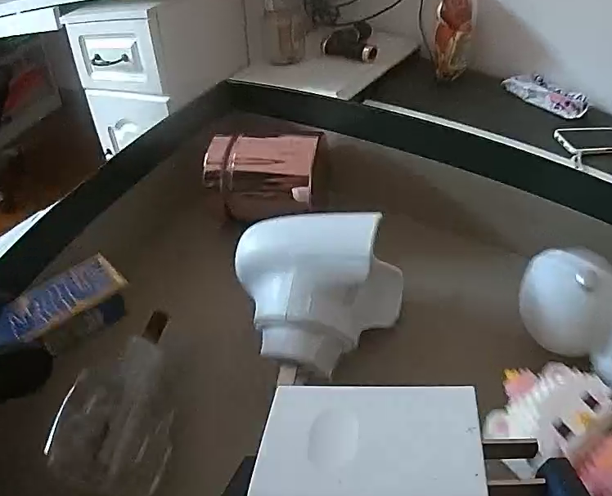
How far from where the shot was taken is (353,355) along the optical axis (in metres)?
0.192

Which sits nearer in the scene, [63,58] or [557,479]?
[557,479]

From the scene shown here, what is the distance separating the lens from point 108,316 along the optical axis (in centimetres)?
16.2

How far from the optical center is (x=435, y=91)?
102.8cm

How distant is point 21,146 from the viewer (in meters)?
1.936

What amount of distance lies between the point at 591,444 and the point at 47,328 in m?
0.176

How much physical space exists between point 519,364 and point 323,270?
0.291 feet

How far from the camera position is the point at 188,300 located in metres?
0.221

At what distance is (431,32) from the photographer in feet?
3.665

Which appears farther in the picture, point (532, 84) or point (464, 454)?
point (532, 84)

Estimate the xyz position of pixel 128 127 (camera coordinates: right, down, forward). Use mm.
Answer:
(-403, -279, 1075)

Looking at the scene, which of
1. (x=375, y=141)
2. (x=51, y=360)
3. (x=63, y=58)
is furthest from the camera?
(x=63, y=58)

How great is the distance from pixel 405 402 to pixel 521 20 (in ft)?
3.694

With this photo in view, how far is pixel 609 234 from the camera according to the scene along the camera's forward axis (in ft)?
0.624

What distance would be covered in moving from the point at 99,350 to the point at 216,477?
0.261 feet

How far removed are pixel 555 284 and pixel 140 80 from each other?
96.5 centimetres

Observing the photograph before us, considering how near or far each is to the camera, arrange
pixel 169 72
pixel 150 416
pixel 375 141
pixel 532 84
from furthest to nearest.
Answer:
pixel 532 84 > pixel 169 72 > pixel 375 141 > pixel 150 416

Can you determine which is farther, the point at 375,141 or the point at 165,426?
the point at 375,141

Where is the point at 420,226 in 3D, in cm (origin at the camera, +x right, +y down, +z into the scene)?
(5.5, -1.1, 24.3)

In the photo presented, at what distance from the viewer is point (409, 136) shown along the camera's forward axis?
22.5 cm

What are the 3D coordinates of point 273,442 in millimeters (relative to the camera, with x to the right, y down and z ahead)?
(-8, 41, 103)

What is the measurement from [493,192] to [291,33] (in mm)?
943

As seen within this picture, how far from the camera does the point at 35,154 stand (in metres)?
1.857
